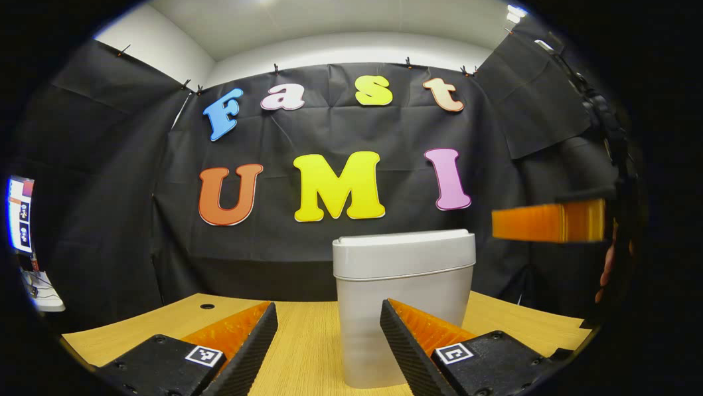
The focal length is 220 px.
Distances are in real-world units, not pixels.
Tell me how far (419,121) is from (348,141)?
1.160 ft

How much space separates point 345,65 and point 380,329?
4.080 feet

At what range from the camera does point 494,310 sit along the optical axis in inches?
16.17

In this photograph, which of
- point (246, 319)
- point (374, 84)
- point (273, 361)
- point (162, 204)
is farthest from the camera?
point (374, 84)

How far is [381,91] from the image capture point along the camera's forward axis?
91.8cm

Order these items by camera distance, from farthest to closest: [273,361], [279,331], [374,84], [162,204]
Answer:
[374,84] → [162,204] → [279,331] → [273,361]

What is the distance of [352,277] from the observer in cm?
20.2

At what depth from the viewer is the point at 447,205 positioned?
76.5 centimetres

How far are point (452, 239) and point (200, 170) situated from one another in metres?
0.949

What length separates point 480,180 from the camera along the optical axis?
2.547 ft

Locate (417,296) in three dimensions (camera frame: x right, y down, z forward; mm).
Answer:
(74, 117, 198)

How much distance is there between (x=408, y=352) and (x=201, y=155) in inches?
40.62

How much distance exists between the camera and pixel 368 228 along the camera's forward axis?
75.3 centimetres

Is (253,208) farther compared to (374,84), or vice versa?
(374,84)

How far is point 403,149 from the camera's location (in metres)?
0.828

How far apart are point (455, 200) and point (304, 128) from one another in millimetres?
694

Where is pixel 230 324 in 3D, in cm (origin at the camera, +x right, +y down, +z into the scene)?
(-6.9, 8.2, 8.7)

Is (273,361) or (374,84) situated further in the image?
(374,84)

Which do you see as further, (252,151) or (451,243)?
(252,151)

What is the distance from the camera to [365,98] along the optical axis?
0.905 m

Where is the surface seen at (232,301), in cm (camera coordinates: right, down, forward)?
(-41.6, 41.1, 58.0)

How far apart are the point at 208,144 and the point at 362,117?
0.715 metres

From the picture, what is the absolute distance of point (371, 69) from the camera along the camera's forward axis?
954mm
